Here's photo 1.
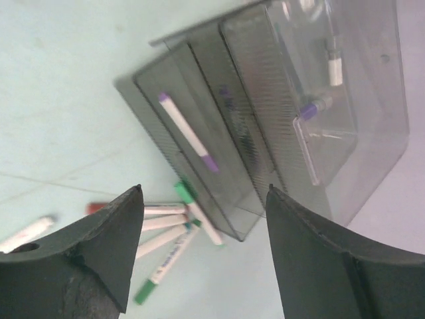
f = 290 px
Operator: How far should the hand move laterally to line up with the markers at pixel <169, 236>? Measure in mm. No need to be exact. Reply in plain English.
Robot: 45 mm to the left or so.
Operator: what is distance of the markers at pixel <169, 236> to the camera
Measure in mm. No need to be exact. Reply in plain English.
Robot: I'd estimate 352 mm.
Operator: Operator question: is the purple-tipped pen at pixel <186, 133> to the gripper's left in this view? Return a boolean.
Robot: true
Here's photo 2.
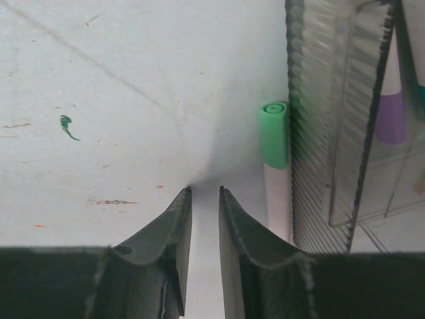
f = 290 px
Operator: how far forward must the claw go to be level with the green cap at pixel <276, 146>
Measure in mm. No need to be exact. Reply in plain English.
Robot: Looks like 6 mm.
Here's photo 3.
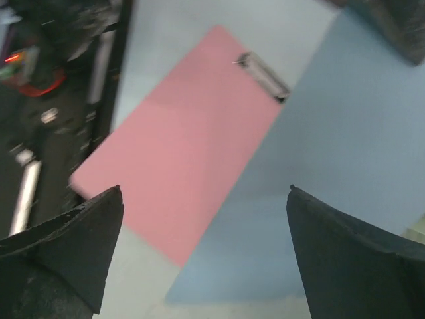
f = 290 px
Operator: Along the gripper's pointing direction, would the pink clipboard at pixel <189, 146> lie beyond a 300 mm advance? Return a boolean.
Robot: false
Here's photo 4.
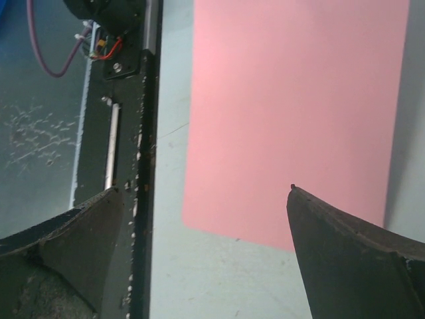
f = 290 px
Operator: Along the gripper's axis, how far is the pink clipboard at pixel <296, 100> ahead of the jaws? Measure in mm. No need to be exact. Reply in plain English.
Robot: Still 147 mm.
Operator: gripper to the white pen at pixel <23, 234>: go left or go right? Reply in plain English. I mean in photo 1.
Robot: Left, judging by the image.
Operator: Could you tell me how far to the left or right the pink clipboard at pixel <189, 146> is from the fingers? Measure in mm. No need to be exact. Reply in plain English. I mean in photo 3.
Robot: Roughly 23 mm to the left for the pink clipboard at pixel <189, 146>.
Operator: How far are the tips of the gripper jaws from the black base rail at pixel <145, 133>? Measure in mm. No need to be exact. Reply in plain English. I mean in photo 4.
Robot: I'd put it at 297 mm.
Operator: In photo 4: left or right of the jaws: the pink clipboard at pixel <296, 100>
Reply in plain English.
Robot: Right, judging by the image.
